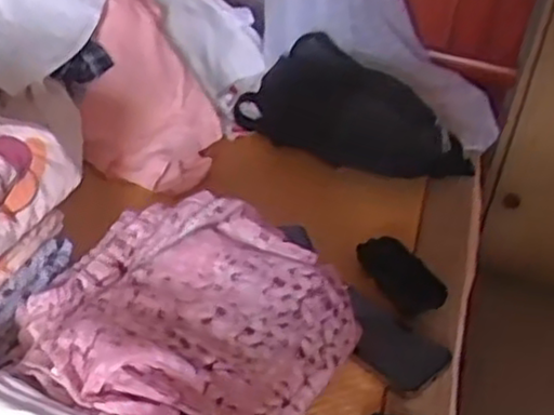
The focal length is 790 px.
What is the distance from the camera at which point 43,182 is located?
2.234 feet

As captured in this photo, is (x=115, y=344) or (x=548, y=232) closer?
(x=115, y=344)

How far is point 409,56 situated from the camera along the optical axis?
116.0 centimetres

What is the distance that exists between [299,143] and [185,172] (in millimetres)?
157

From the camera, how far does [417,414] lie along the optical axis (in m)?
0.715

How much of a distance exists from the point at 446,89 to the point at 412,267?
442mm

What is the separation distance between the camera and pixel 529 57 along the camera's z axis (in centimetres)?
131.4

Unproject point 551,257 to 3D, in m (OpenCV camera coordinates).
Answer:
(0.522, 0.096, 1.502)

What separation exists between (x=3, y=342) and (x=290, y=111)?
471 millimetres

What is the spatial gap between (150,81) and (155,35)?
0.213 feet

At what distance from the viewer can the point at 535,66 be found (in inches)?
52.84

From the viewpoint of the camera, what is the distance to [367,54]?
109.1 centimetres

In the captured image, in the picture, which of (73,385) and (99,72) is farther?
(99,72)

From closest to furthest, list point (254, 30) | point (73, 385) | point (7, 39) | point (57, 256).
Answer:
point (73, 385) → point (57, 256) → point (7, 39) → point (254, 30)

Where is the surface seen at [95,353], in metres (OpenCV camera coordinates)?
(-0.138, 0.112, 0.606)

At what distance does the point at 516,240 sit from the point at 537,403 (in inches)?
12.23

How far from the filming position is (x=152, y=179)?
3.021 feet

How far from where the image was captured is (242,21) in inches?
43.14

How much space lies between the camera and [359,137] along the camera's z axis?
98.8 cm

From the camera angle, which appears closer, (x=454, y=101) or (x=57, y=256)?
(x=57, y=256)

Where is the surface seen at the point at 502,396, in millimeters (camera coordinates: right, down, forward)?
(428, 358, 1499)

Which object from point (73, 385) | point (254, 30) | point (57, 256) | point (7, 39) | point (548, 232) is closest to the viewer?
point (73, 385)

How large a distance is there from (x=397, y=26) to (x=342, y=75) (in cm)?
24.6
